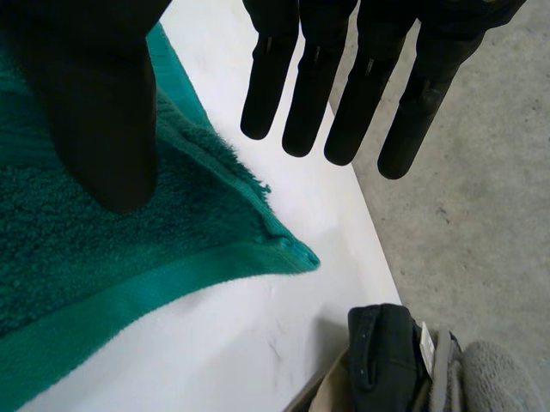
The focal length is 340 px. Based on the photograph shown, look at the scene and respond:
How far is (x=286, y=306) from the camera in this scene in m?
0.253

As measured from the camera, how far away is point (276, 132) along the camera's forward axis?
1.216 ft

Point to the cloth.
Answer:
(77,241)

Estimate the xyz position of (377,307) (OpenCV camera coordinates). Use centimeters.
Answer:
(7.4, 7.4, 23.7)

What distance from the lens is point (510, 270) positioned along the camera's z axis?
510 mm

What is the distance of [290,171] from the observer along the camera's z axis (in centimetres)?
36.4

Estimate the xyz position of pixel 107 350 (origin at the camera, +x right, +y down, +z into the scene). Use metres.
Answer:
(-0.066, 0.060, 0.136)

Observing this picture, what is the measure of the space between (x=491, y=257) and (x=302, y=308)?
402 mm

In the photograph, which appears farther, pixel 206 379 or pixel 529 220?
pixel 529 220

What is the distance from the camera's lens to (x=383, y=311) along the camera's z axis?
0.233 m

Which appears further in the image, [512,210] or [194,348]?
[512,210]

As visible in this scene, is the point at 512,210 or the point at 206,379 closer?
the point at 206,379

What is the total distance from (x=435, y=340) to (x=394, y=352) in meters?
0.092

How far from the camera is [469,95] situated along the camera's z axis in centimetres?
50.7

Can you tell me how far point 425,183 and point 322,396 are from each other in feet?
1.432

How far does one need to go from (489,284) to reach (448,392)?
377mm

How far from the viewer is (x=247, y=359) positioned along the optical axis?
0.200 meters

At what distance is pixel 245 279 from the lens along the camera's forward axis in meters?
0.223
